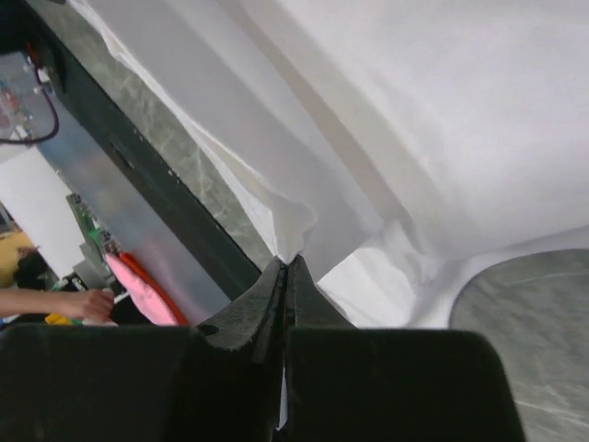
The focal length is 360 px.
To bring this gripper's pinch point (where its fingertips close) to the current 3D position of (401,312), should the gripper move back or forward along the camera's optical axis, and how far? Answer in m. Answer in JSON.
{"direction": "forward", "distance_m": 0.057}

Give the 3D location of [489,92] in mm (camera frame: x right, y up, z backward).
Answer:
(68, 46, -131)

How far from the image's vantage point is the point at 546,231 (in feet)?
0.469

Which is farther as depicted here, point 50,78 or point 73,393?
point 50,78

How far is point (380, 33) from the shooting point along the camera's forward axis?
0.483 ft

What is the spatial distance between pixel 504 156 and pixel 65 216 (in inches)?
98.99

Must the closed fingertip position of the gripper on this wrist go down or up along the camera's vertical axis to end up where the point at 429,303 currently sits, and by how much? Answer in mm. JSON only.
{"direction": "down", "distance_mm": 30}

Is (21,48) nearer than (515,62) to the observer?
No

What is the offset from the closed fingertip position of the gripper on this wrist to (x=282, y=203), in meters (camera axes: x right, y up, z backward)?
(-0.002, 0.025, 0.006)

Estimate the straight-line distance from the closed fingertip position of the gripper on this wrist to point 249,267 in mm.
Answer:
220

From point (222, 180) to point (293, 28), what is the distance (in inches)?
6.37

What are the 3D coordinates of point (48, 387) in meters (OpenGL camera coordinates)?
(-0.022, -0.014, -0.030)

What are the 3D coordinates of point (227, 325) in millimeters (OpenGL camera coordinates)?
(-16, -23, -78)

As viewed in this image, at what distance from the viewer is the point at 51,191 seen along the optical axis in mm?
2123

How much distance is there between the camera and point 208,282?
0.481 m

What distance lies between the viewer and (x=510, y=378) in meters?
0.198

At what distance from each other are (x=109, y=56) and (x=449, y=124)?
1.077 ft

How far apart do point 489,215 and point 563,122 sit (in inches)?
1.89

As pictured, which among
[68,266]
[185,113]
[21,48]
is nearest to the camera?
[185,113]

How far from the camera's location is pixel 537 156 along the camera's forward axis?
131 millimetres

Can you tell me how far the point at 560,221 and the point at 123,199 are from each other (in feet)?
1.873

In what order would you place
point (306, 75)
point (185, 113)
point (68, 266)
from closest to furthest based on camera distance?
point (185, 113), point (306, 75), point (68, 266)

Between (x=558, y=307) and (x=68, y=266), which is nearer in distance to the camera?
(x=558, y=307)

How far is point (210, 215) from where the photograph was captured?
0.368 m

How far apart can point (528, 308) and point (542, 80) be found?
0.103 metres

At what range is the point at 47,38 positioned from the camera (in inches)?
16.44

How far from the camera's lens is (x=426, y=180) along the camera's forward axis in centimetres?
16.9
